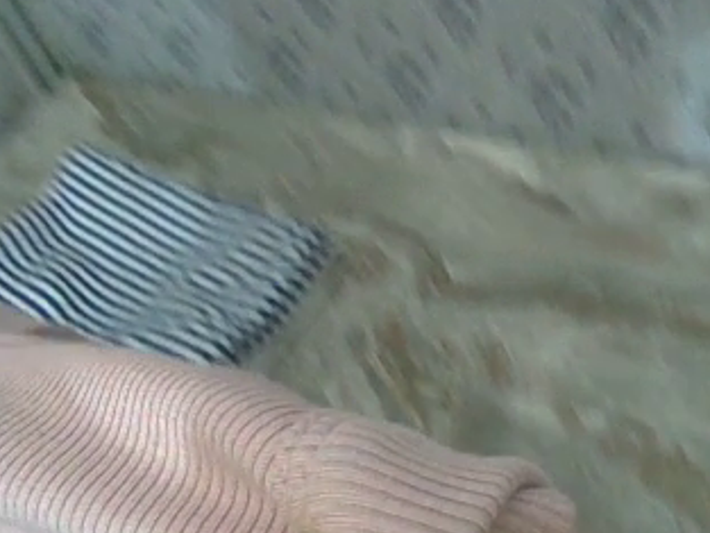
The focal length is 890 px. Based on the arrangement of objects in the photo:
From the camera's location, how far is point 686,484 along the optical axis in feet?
1.382

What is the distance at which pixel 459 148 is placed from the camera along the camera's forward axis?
2.083 ft

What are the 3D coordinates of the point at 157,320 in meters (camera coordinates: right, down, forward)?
(-0.123, 0.034, 0.559)

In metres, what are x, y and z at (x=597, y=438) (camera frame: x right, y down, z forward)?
(0.125, 0.089, 0.452)

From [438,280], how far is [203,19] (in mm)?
322

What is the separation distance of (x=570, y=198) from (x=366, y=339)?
0.529 ft

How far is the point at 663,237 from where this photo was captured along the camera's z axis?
1.730ft

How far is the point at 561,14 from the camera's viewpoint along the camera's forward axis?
532mm

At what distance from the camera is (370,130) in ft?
2.230

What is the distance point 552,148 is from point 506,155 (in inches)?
1.24

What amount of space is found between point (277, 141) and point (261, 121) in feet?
0.119

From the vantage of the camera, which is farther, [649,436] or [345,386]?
[345,386]

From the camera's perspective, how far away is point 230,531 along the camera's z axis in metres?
0.106

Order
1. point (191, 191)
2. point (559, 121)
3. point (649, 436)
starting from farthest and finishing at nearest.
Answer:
1. point (191, 191)
2. point (559, 121)
3. point (649, 436)

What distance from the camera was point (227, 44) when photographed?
0.733 meters

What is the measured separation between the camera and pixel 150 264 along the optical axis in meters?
0.624

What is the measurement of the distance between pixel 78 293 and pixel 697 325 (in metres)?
0.404

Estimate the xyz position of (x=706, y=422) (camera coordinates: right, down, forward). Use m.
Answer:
(0.177, 0.079, 0.440)

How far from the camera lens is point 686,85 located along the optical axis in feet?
1.711

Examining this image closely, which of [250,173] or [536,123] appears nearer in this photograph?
[536,123]

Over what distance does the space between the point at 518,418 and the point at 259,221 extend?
0.238 metres

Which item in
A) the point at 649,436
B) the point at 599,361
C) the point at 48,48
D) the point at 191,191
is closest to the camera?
the point at 649,436
